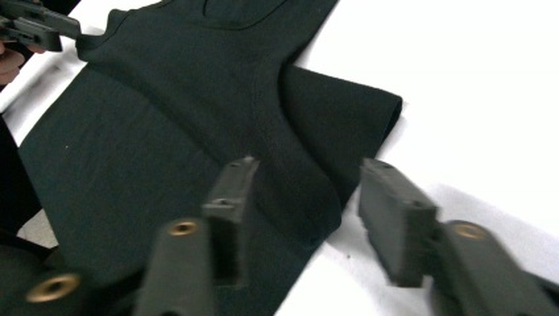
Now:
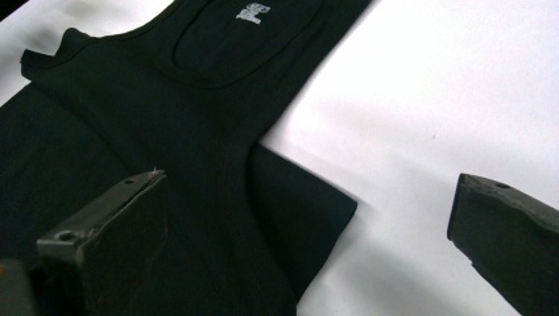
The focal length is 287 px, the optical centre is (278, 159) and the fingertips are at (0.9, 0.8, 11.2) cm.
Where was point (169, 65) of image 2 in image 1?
[201, 17]
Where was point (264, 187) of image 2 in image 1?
[299, 102]
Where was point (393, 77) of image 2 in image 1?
out of view
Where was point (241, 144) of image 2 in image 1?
[273, 64]
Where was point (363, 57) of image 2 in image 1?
out of view
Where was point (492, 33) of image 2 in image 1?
out of view
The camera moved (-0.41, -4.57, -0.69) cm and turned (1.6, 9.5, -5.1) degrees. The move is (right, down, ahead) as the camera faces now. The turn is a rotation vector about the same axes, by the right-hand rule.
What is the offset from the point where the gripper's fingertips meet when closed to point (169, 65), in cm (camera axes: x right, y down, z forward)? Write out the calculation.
Match in image 1: (201, 17)
Lens distortion: small
Without the rotation = (201, 17) rotated by (-1.6, -9.5, 5.1) degrees = (162, 10)
Shift in y = 10 − 65 = -55 px
Pixels from centre = 10 − 159 = -149 px
Depth = (focal length × move down − pixels from centre × move ahead) / shift = (287 × (-4.57) − (-149) × (-0.69)) / (-55) = (-1311.59 − 102.81) / (-55) = -1414.4 / (-55) = 25.7 cm
Right of the camera = (x − centre x) × depth / focal length = (169 − 278) × 25.7 / 287 = -9.8 cm
Down from the camera = (y − centre y) × depth / focal length = (65 − 159) × 25.7 / 287 = -8.4 cm
Offset = (right, down, depth) − fingertips = (-9.8, -8.4, 25.7) − (0.9, 0.8, 11.2) = (-10.7, -9.2, 14.5) cm
If I closed now, would that point be between the fingertips? no
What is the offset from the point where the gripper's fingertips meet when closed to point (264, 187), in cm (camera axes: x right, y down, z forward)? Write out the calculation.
Match in image 1: (299, 102)
Lens distortion: small
Without the rotation = (299, 102) rotated by (-1.6, -9.5, 5.1) degrees = (256, 110)
Shift in y = 110 − 187 = -77 px
Pixels from centre = 110 − 159 = -49 px
Depth = (focal length × move down − pixels from centre × move ahead) / shift = (287 × (-4.57) − (-49) × (-0.69)) / (-77) = (-1311.59 − 33.81) / (-77) = -1345.4 / (-77) = 17.5 cm
Right of the camera = (x − centre x) × depth / focal length = (264 − 278) × 17.5 / 287 = -0.9 cm
Down from the camera = (y − centre y) × depth / focal length = (187 − 159) × 17.5 / 287 = 1.7 cm
Offset = (right, down, depth) − fingertips = (-0.9, 1.7, 17.5) − (0.9, 0.8, 11.2) = (-1.8, 0.9, 6.3) cm
If I closed now, would that point be between the fingertips? no
